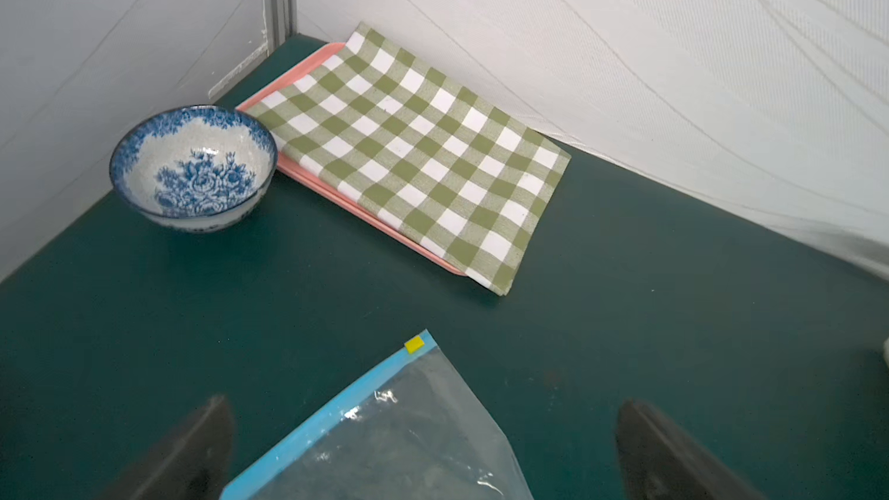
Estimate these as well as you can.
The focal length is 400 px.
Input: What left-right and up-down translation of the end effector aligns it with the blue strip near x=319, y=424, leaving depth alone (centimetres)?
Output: left by 7.1 cm, then down by 15.8 cm
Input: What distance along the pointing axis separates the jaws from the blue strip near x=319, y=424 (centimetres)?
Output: 11.2 cm
